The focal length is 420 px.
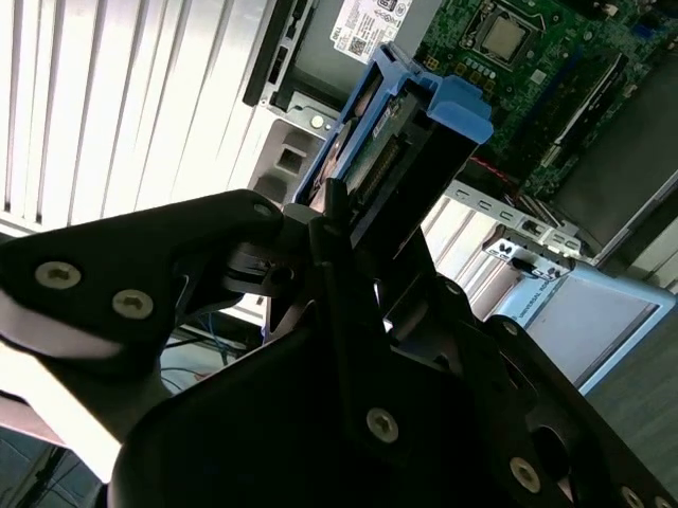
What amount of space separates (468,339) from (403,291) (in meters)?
0.035

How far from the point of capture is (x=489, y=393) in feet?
0.275

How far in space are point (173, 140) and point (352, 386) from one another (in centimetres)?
49.9

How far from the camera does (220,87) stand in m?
0.467

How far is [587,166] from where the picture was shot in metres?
0.461

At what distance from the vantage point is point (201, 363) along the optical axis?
5.453 feet

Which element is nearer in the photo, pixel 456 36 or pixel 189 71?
pixel 456 36

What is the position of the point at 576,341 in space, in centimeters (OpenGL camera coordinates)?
(35.0, -13.2, -61.0)

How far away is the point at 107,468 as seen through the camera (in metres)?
0.065

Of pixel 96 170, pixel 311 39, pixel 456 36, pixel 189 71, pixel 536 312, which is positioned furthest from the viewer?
pixel 536 312

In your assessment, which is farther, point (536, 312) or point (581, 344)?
point (581, 344)

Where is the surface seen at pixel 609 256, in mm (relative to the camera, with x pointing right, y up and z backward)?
(243, -4, -372)

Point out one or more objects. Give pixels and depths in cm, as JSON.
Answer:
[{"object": "disk", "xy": [424, 127], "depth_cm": 12.2}]

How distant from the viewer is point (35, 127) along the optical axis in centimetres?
49.7

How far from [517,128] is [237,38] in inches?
12.56

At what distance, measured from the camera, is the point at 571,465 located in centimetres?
9.0

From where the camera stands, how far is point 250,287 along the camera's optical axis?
112mm

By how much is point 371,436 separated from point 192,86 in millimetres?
487
